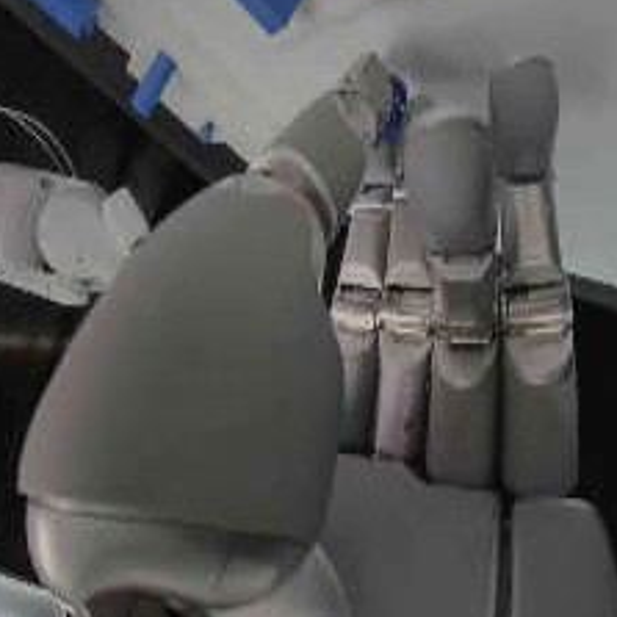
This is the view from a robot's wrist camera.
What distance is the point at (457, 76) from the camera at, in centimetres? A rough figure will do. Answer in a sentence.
Relative to the camera, the point at (457, 76) sits at a depth of 12 centimetres.

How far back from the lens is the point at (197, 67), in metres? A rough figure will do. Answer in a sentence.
From the lens, the point at (197, 67) is about 0.22 metres away.

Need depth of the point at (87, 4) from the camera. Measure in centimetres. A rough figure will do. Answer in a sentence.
The estimated depth of the point at (87, 4) from the camera is 21 centimetres.

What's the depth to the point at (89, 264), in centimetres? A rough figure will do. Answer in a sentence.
The point at (89, 264) sits 33 centimetres from the camera.

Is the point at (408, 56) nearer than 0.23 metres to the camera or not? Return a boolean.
True

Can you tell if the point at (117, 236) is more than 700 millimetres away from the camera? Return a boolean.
False

